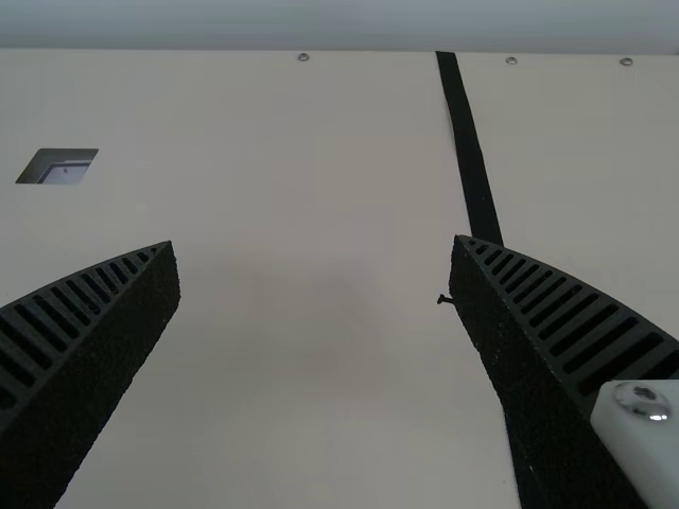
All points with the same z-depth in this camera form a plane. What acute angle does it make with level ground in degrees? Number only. 37
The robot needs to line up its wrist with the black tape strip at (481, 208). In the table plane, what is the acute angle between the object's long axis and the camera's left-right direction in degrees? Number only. 88
